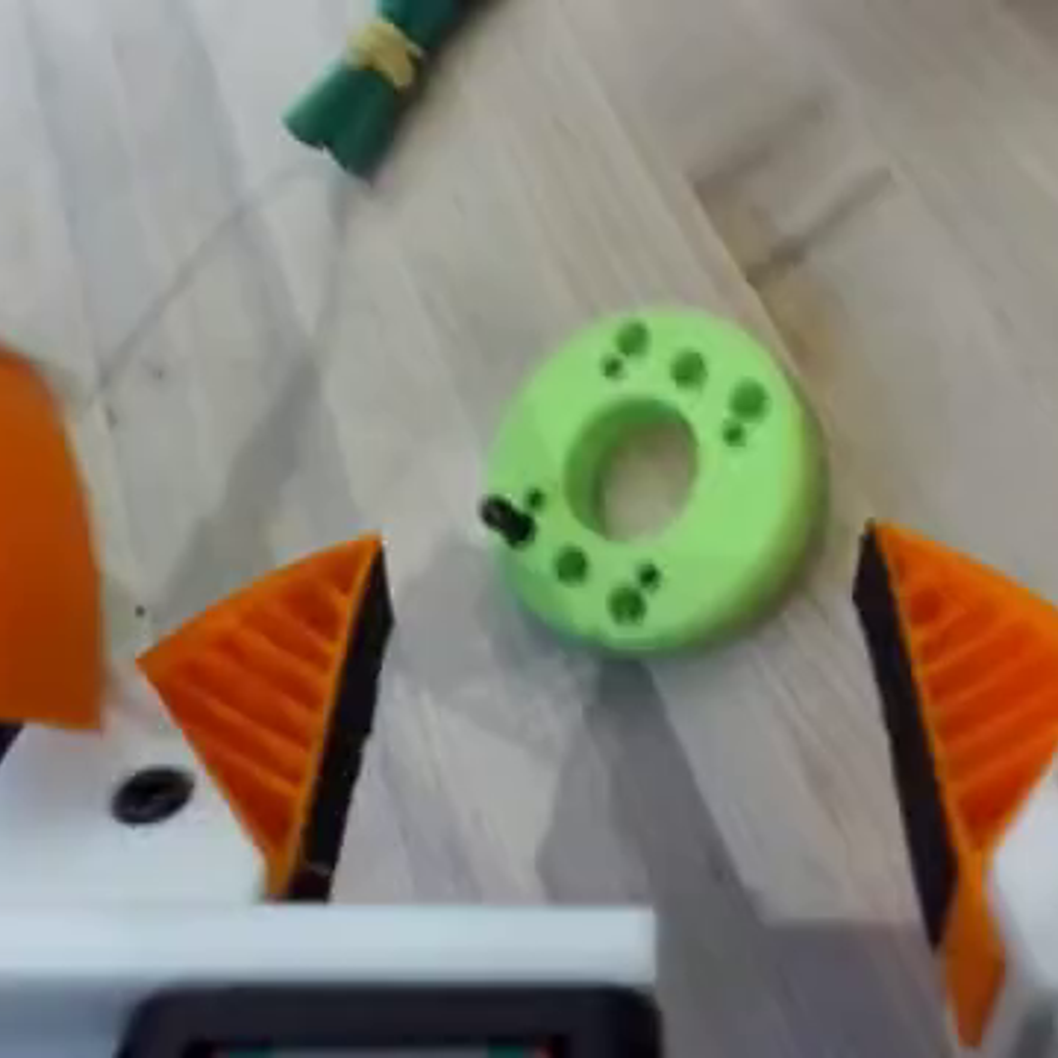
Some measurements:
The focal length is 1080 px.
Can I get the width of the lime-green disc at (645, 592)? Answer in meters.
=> about 0.087 m
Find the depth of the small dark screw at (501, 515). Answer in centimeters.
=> about 27.3 cm
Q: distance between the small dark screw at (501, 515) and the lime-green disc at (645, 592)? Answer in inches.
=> about 1.7 in
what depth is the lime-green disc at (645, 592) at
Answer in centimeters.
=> about 26.0 cm
